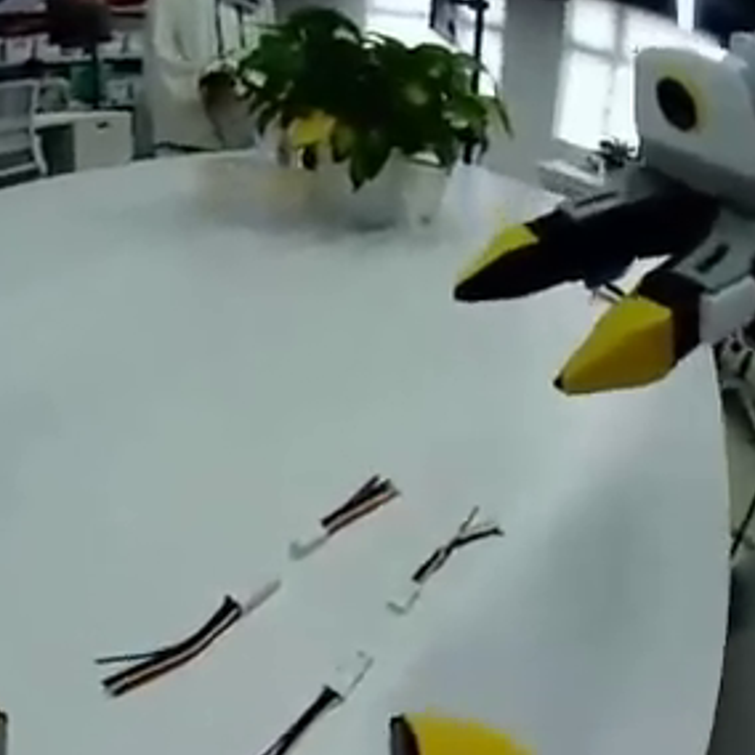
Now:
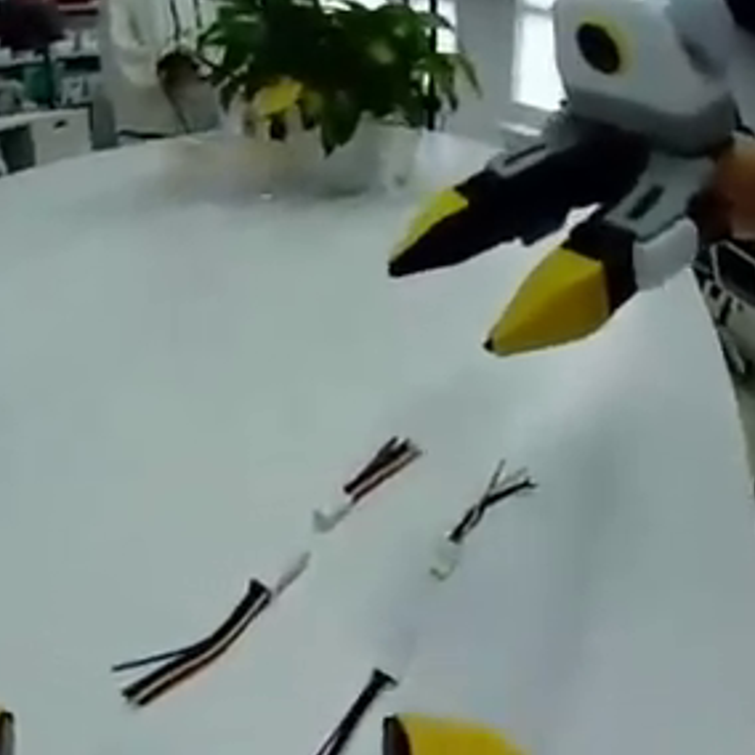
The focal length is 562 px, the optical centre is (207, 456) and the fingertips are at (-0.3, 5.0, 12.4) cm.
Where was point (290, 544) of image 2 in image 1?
[265, 569]
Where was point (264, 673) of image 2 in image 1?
[228, 679]
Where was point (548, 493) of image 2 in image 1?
[516, 540]
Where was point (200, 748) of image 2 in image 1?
[165, 738]
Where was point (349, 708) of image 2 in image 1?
[297, 718]
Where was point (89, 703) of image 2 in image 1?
[71, 689]
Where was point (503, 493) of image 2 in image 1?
[472, 537]
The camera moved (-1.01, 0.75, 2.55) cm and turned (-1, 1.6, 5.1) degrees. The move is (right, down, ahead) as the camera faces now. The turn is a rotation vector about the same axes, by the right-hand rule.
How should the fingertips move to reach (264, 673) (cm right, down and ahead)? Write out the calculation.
Match in image 1: (228, 679)
Lens distortion: small
With the camera's turn undone = (228, 679) rotated by (1, -1.6, -5.1) degrees = (231, 665)
Parallax in x = 231 - 264 = -33 px
Pixels from centre = 231 - 207 = 24 px
Depth = (focal length * move right - pixels from centre * move ahead) / parallax = (562 * (-1.01) - 24 * 2.55) / (-33) = (-567.62 - 61.2) / (-33) = -628.82 / (-33) = 19.1 cm
Right of the camera: about 2.1 cm
Down from the camera: about 7.8 cm
From the fingertips = (right, down, depth) - fingertips = (2.1, 7.8, 19.1) - (-0.3, 5.0, 12.4) = (2.4, 2.8, 6.7) cm
If I closed now, would that point be between the fingertips? no
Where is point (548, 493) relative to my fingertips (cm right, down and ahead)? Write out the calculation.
Match in image 1: (516, 540)
Lens distortion: too large to triangulate
Depth by eye: about 25.2 cm
Right of the camera: about 17.7 cm
Down from the camera: about 1.9 cm
From the fingertips = (right, down, depth) - fingertips = (17.7, 1.9, 25.2) - (-0.3, 5.0, 12.4) = (18.0, -3.1, 12.8) cm
If I closed now, would that point be between the fingertips? no
